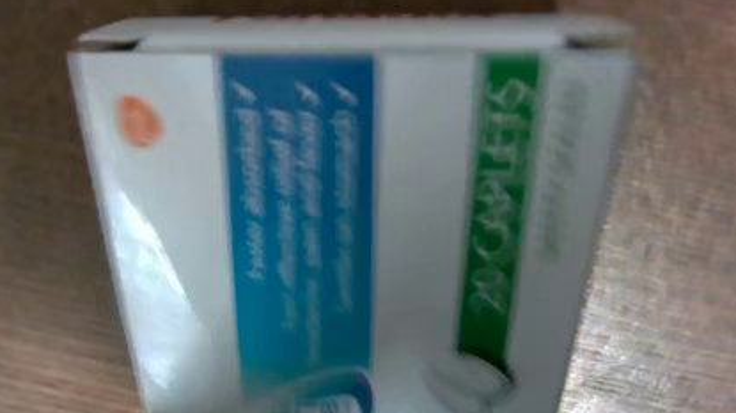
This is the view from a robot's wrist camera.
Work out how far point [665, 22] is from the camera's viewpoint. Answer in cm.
Somewhere near 7.3 cm.
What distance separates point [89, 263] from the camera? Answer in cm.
Looks like 8.8 cm.
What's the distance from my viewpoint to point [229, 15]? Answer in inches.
Roughly 2.9 in.
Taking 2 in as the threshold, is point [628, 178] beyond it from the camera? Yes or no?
Yes
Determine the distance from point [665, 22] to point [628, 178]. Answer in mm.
I'd say 20 mm.
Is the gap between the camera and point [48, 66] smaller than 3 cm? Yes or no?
No
